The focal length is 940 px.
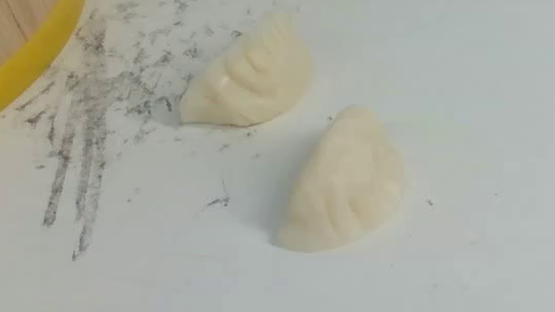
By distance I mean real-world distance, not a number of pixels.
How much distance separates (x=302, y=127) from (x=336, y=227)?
0.060 metres

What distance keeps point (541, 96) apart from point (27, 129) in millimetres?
200

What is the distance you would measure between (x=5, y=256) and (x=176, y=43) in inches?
4.71

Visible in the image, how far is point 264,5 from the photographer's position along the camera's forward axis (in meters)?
0.416

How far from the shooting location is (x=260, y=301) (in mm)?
293

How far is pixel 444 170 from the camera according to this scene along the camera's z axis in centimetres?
31.5

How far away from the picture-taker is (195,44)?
406 mm

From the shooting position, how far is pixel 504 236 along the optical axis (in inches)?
11.31

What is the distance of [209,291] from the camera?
30.2cm

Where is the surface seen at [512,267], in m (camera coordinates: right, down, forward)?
(0.071, 0.034, 0.278)

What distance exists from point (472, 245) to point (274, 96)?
0.347ft

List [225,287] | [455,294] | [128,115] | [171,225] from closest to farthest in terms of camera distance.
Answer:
[455,294] → [225,287] → [171,225] → [128,115]

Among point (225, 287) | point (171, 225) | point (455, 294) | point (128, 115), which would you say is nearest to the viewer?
point (455, 294)

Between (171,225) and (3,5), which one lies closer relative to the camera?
(171,225)

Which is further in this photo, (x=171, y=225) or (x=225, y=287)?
(x=171, y=225)

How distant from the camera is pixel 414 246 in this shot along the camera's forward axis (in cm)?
29.3

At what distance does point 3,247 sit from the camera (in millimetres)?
340

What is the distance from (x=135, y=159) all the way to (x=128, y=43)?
0.255ft

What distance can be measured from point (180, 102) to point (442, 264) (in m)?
0.139

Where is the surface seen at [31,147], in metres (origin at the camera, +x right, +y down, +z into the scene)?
(-0.092, -0.003, 0.378)

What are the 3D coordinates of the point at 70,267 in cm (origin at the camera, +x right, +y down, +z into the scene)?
(-6.7, 3.7, 32.5)

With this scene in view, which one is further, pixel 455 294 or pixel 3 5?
pixel 3 5

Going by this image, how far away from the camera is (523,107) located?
329 mm
